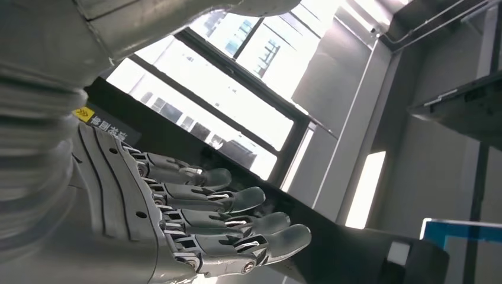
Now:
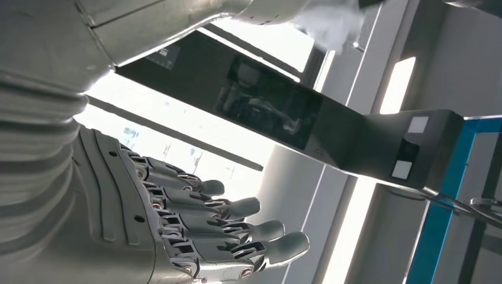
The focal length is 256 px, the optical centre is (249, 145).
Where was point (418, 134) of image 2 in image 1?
[399, 266]
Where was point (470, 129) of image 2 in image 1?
[440, 230]
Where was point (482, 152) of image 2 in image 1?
[454, 256]
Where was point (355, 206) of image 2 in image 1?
out of view
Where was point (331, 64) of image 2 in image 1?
[307, 147]
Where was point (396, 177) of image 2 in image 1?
out of view
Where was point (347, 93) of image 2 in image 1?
[321, 177]
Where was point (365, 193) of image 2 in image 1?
out of view
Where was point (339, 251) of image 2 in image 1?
out of view
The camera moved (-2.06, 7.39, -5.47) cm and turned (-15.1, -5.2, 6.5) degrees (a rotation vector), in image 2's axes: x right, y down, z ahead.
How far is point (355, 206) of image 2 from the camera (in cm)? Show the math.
Match in image 1: out of view, so can't triangulate
Estimated depth ≈ 160.4 cm
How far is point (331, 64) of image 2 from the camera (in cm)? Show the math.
Match in image 1: (307, 147)
Lens distortion: small
Corrected for the turn = (307, 147) rotated by (15.1, 5.2, -6.5) degrees = (331, 69)
Disparity in y = 69 − 64 = 5 px, too small to triangulate
Estimated depth ≈ 249.5 cm
